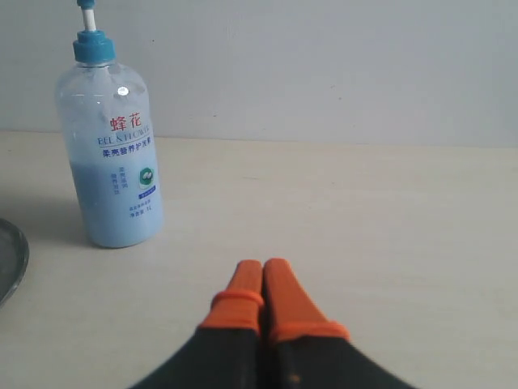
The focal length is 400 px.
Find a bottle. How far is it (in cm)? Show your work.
Position in the image: (101, 96)
Opposite edges: (63, 131), (149, 113)
Span in the image = sqrt((149 - 63)^2 + (131 - 113)^2) = 88 px
Real span: about 8.4 cm
Distance from the camera = focal length * real span / span in the image = 400 * 8.4 / 88 = 38.2 cm
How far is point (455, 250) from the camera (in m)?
0.45
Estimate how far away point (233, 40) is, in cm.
61.9
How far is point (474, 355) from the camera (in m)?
0.33
